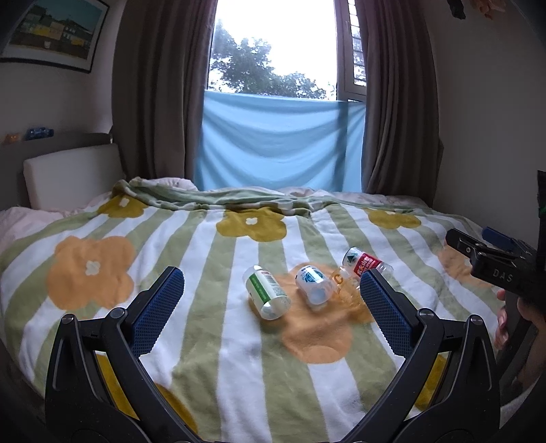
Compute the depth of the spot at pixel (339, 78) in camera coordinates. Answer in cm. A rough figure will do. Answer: That's 116 cm.
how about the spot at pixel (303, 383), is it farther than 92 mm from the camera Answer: Yep.
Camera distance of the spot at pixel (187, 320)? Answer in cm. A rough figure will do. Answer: Roughly 33 cm.
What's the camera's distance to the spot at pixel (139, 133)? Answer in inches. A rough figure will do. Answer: Approximately 39 in.
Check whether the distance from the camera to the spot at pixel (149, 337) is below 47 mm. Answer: Nope.
